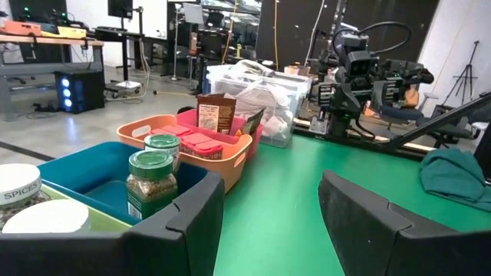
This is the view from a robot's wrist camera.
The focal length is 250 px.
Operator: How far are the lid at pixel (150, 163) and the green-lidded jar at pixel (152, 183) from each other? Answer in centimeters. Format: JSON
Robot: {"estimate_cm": 2.3}
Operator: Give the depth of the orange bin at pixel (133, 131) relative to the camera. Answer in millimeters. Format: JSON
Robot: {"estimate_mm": 460}
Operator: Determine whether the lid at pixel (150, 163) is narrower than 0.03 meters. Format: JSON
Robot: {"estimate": false}
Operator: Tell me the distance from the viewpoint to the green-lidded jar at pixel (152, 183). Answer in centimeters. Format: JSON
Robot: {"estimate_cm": 27.5}
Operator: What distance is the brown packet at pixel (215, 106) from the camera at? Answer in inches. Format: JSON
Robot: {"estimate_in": 21.4}
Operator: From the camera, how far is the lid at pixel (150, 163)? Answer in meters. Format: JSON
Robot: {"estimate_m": 0.272}
